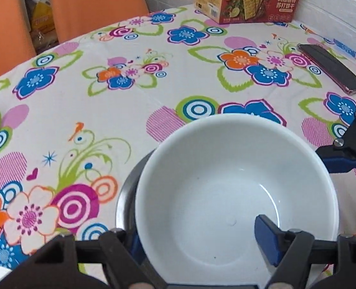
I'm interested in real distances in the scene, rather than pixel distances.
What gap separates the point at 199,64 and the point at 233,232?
0.28m

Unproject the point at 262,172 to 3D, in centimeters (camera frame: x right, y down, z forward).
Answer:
(5.4, 1.8, 14.5)

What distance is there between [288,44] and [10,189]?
1.749 feet

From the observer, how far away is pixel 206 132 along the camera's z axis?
13.7cm

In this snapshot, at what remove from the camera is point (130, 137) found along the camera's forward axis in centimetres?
26.2

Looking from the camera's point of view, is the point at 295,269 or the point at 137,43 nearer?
the point at 295,269

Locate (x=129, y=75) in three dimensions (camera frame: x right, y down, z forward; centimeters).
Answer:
(-7.4, -10.2, 33.7)

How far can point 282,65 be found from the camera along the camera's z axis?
0.37 meters

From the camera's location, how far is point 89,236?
7.51 inches

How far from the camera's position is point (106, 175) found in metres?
0.23

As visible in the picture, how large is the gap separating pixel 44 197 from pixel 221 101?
9.40 inches

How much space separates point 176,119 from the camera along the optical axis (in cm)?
27.9

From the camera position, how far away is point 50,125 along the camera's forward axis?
0.905ft

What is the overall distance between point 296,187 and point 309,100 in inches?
9.28

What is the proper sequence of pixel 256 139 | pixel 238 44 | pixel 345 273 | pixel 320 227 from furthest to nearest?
pixel 238 44 → pixel 256 139 → pixel 320 227 → pixel 345 273

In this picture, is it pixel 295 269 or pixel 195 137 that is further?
pixel 195 137

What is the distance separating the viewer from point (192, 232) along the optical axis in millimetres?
136

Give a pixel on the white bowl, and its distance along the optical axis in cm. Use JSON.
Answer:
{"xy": [230, 192], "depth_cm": 14.7}
